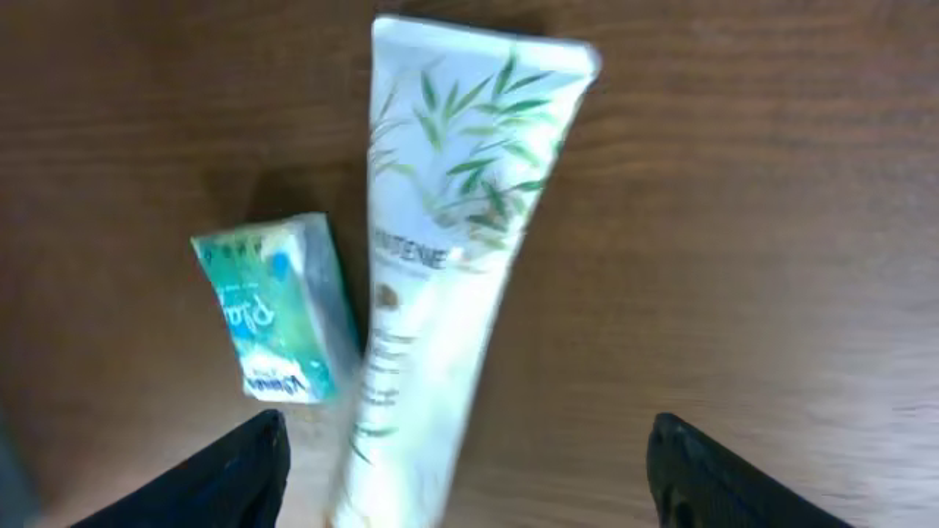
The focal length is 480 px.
Seen from the camera, does reaching the tube from its left put the hand between the green packet at pixel (x=269, y=263) and the tube?
yes

In a swap of the green packet at pixel (x=269, y=263) and the tube, is the green packet at pixel (x=269, y=263)'s trip across the image toward the left or right?
right

Treated as a south-up map, would the tube lie to the south of the green packet at pixel (x=269, y=263)?
yes

Rejecting the object shown lower in the frame, which of the green packet at pixel (x=269, y=263) or the tube would be chosen?
the tube

